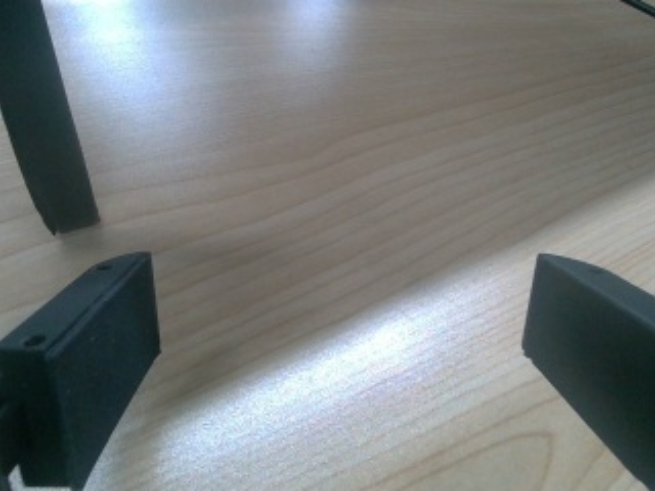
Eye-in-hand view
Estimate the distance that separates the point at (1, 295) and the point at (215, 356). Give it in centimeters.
6.0 centimeters
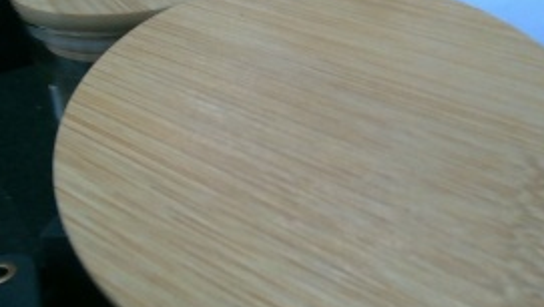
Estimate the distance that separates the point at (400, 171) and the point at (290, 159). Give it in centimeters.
1.9 centimeters
